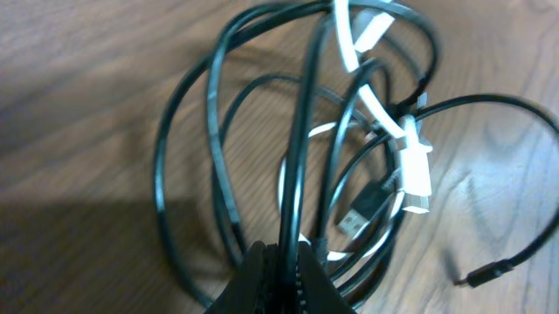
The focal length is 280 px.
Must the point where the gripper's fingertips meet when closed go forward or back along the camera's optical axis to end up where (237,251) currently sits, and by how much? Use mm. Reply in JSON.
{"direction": "forward", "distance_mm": 42}

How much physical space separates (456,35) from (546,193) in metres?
0.192

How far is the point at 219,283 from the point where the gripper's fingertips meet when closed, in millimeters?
50

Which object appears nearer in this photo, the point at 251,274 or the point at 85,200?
the point at 251,274

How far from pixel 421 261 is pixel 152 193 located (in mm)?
161

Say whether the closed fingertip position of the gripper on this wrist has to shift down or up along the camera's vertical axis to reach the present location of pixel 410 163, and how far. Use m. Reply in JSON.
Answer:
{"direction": "up", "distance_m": 0.030}

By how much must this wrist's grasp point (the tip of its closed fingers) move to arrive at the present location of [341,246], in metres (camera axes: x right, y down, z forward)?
(0.035, 0.016, 0.064)

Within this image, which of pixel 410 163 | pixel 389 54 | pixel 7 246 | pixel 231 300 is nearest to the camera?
pixel 231 300

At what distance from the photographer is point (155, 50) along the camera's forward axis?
171 mm

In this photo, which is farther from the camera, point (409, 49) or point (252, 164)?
point (409, 49)

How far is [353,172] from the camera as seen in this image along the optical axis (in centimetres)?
18.4

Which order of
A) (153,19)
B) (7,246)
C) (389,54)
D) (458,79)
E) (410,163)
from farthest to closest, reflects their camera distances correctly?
1. (458,79)
2. (389,54)
3. (153,19)
4. (410,163)
5. (7,246)

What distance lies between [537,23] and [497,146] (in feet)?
1.114

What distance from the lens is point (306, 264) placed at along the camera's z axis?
0.076 metres

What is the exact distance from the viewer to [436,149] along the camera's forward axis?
22.5 centimetres

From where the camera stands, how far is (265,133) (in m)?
0.174

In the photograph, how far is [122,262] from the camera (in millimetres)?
120

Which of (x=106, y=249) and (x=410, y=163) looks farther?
(x=410, y=163)

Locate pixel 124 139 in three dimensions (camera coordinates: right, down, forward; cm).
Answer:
(-7.9, -0.9, 14.2)

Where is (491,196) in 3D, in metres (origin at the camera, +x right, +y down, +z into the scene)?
(0.168, 0.031, 0.225)

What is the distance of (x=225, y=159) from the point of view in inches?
6.17

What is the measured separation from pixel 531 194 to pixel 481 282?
0.408 feet

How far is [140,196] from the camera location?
133 millimetres

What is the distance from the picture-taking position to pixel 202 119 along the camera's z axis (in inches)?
6.38

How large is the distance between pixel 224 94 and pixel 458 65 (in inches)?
10.24

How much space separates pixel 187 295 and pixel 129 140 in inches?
3.13

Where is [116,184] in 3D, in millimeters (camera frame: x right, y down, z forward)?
(-77, 13, 132)
